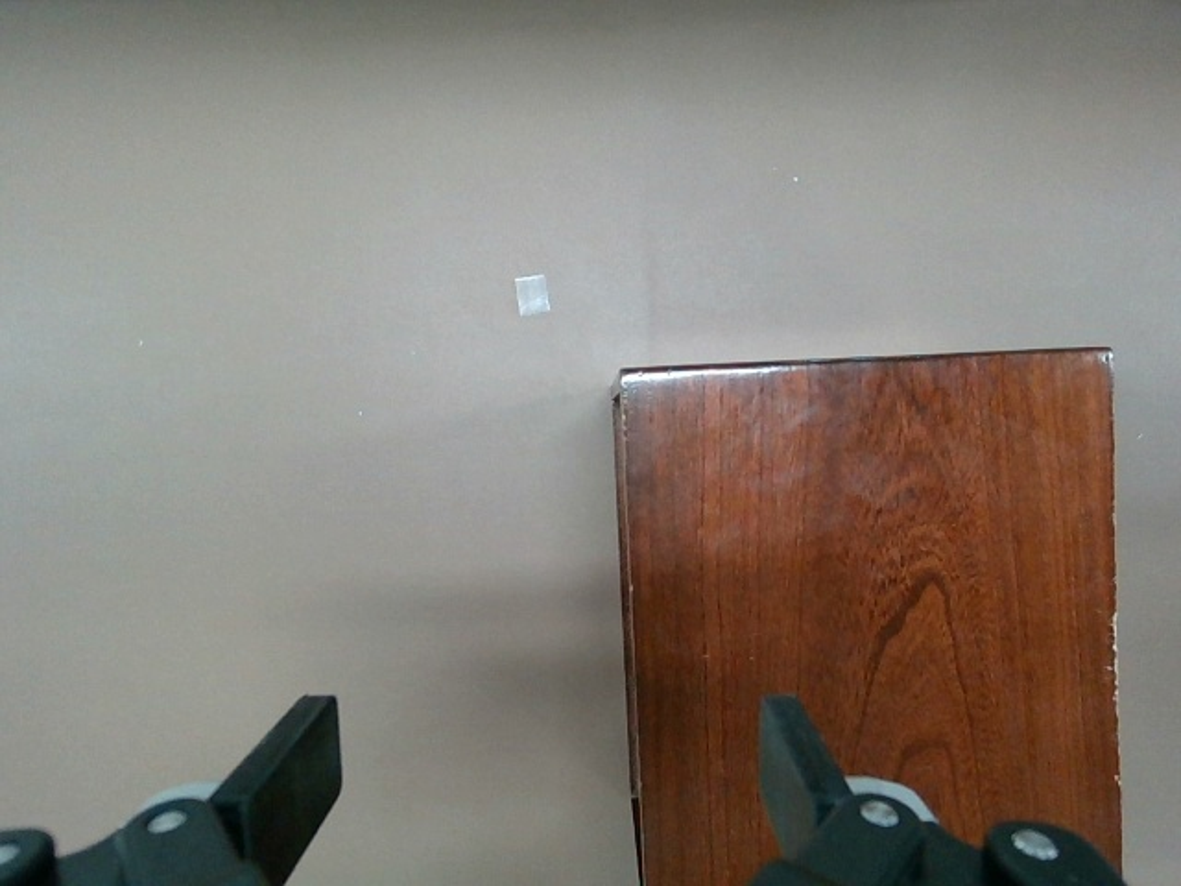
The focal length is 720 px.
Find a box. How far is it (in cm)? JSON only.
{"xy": [868, 610], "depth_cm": 37.2}
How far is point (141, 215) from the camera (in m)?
0.56
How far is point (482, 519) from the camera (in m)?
0.57
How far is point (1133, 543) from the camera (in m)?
0.58
